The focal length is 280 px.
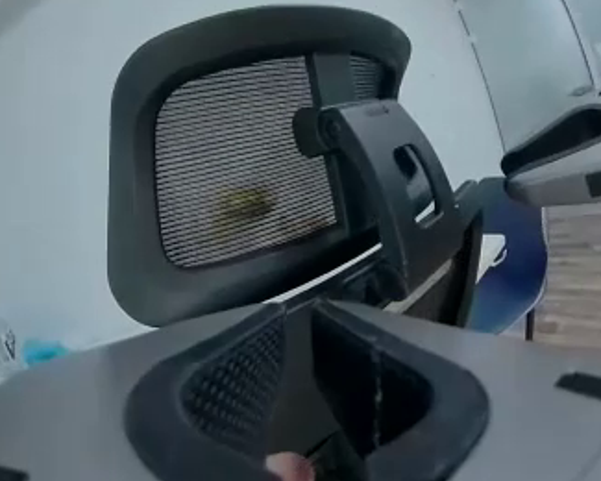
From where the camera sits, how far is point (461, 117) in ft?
5.383

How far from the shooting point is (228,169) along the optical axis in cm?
16.6

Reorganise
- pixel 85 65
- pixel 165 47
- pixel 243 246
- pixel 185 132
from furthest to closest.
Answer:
pixel 85 65 → pixel 243 246 → pixel 185 132 → pixel 165 47

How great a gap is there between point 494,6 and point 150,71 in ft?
9.271

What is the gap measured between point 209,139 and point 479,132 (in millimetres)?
2295

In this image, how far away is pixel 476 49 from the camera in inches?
70.85

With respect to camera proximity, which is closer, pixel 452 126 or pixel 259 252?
pixel 259 252

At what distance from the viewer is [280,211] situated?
7.48 inches

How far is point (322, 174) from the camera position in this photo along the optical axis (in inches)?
7.53

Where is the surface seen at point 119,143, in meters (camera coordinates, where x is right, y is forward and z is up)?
(-0.108, 0.139, 0.052)

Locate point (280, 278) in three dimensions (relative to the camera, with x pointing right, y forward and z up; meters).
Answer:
(-0.014, 0.200, -0.027)

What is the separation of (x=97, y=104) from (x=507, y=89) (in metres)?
2.729

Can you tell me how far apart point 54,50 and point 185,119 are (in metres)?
0.793

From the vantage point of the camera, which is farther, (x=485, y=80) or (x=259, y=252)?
(x=485, y=80)

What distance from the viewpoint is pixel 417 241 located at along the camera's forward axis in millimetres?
157

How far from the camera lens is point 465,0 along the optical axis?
163.8 cm

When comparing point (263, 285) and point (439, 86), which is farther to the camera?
point (439, 86)

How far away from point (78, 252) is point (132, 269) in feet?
2.132

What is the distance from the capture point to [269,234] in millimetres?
192

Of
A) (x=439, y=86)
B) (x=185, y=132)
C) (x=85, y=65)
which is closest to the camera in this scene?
(x=185, y=132)

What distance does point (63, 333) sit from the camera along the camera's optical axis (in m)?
0.622

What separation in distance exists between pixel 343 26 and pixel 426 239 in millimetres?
143

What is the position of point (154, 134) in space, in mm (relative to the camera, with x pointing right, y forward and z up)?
(-86, 142, 58)
